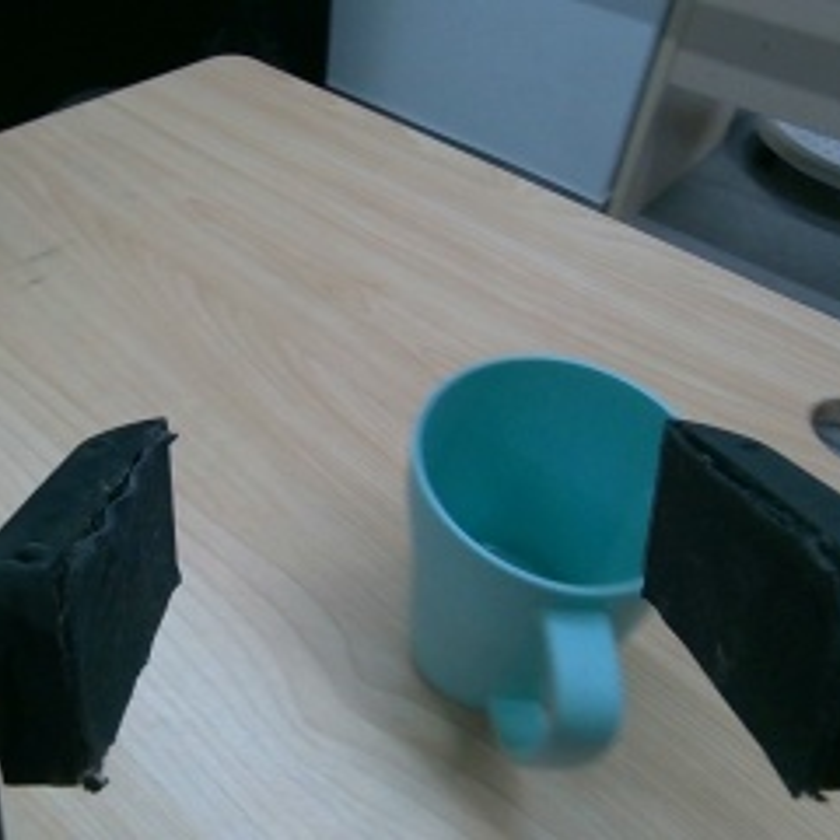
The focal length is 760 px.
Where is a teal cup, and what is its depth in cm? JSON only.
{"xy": [533, 460], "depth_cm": 26.9}
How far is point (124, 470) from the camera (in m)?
0.08
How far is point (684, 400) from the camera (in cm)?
38.0
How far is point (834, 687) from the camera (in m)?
0.07
